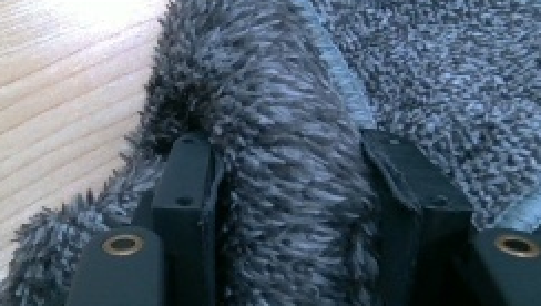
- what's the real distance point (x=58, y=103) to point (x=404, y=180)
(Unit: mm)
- About 100mm
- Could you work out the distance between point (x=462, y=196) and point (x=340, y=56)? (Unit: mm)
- About 35mm
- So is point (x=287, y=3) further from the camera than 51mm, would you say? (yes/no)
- Yes
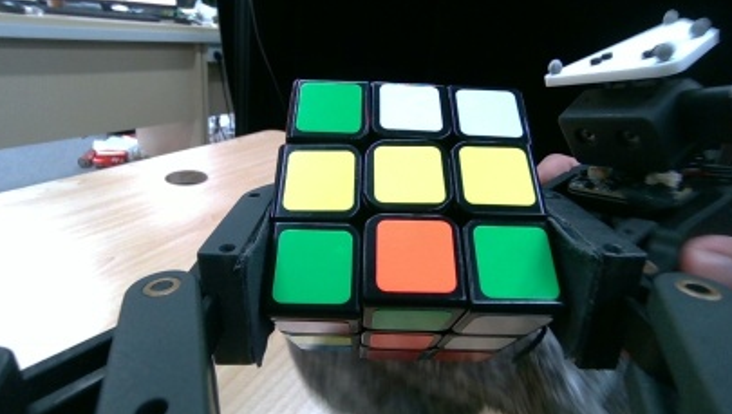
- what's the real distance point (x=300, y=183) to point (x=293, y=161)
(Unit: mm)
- About 6mm
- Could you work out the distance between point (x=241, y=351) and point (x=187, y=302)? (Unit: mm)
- About 17mm
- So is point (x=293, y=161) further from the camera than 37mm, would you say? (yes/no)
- Yes
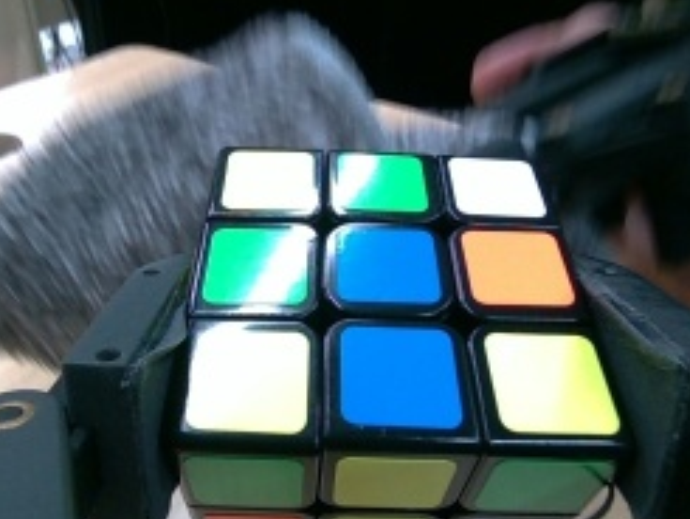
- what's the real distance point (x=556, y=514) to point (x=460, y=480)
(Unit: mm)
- About 18mm
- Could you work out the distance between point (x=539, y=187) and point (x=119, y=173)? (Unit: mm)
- About 89mm
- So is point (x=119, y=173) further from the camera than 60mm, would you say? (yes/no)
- Yes
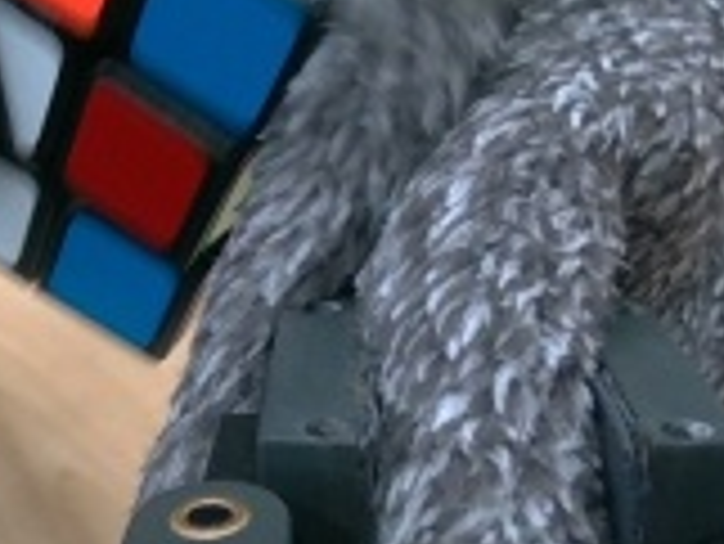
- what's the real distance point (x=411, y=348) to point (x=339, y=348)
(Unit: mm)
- About 7mm
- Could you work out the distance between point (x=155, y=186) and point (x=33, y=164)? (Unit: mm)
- About 14mm
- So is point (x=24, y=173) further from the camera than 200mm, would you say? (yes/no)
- No
